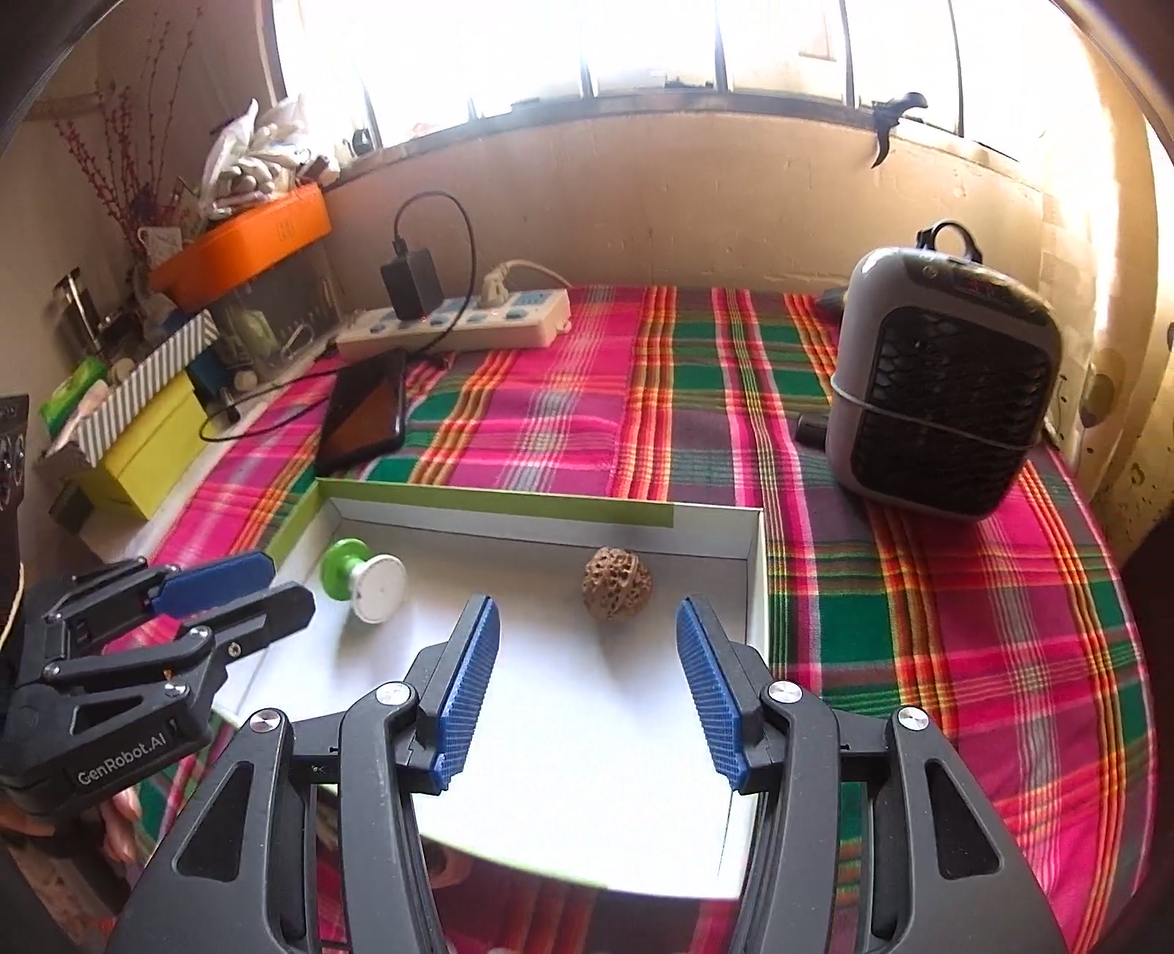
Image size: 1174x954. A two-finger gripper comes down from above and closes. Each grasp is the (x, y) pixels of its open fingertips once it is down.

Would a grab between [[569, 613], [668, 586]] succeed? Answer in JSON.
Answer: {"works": true}

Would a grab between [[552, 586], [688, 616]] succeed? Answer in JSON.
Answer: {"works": true}

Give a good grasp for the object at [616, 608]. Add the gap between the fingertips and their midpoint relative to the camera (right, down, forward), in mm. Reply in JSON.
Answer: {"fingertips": [[563, 609], [677, 592]], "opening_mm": 50, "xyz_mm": [16, 47, 189]}

